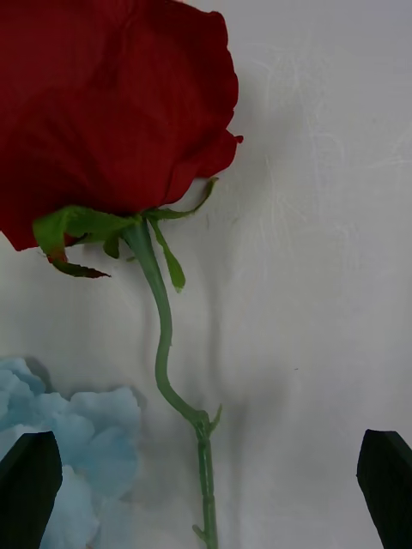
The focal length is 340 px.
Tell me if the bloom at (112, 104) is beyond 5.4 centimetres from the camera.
Yes
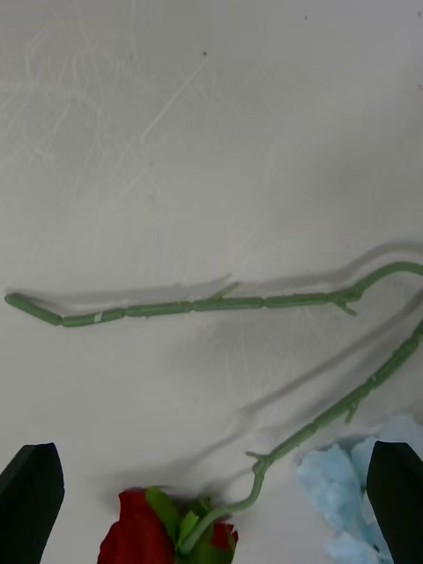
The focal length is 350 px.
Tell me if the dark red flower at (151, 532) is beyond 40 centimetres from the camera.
No
